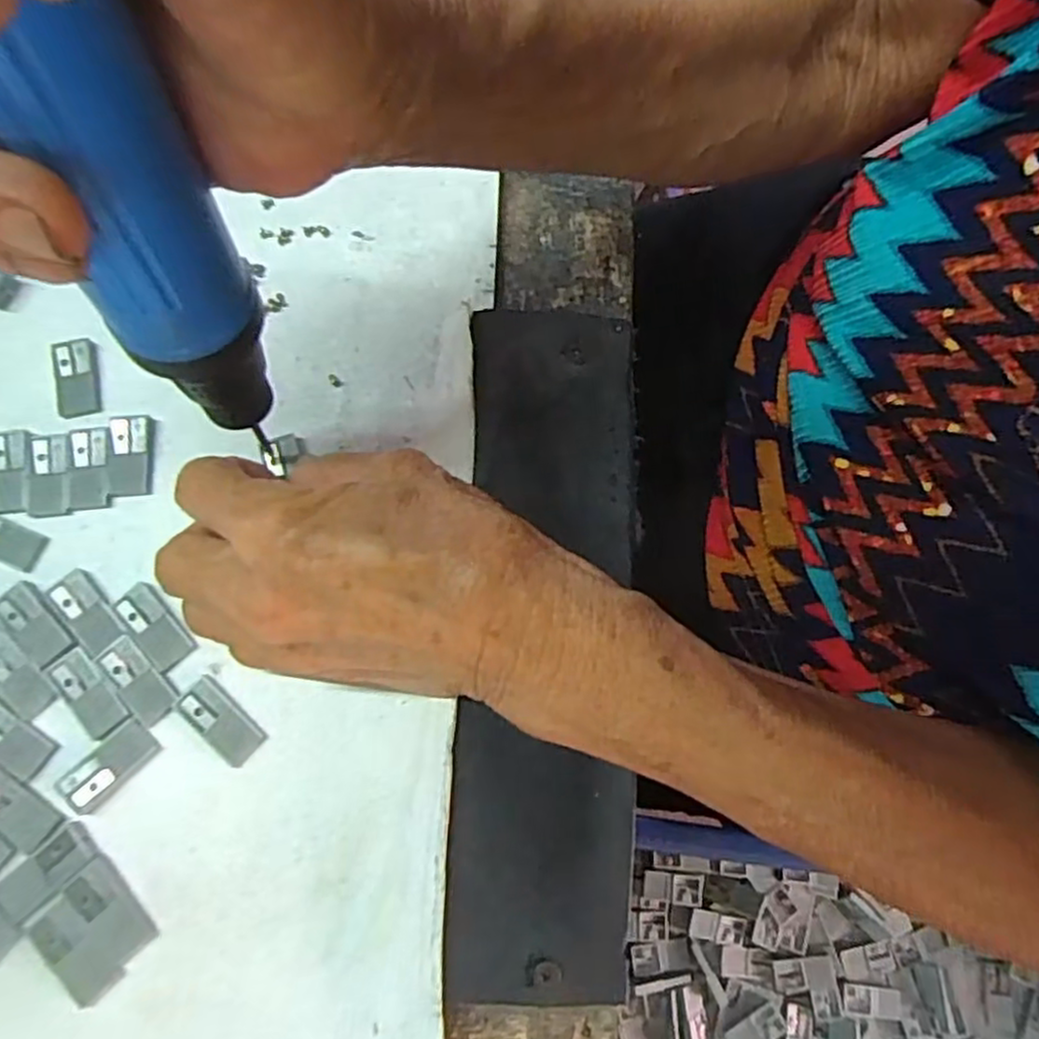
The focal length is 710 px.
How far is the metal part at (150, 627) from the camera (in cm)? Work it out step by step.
Edges: (127, 592), (180, 662)
Physical size ~ 2.8 cm
Size in the image = sqrt((180 - 127)**2 + (662 - 592)**2) = 88 px
Depth = focal length * physical size / size in the image = 710 * 2.8 / 88 = 22.6 cm
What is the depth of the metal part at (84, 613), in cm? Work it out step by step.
Edges: (63, 577), (110, 645)
Physical size ~ 2.6 cm
Size in the image = sqrt((110 - 63)**2 + (645 - 577)**2) = 83 px
Depth = focal length * physical size / size in the image = 710 * 2.6 / 83 = 22.2 cm
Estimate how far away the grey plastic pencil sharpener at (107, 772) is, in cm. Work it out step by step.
Edges: (67, 804), (149, 731)
Physical size ~ 3.3 cm
Size in the image = sqrt((149 - 67)**2 + (804 - 731)**2) = 110 px
Depth = focal length * physical size / size in the image = 710 * 3.3 / 110 = 21.3 cm
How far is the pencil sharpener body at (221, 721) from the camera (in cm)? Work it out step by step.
Edges: (188, 688), (252, 755)
Physical size ~ 2.8 cm
Size in the image = sqrt((252 - 188)**2 + (755 - 688)**2) = 93 px
Depth = focal length * physical size / size in the image = 710 * 2.8 / 93 = 21.4 cm
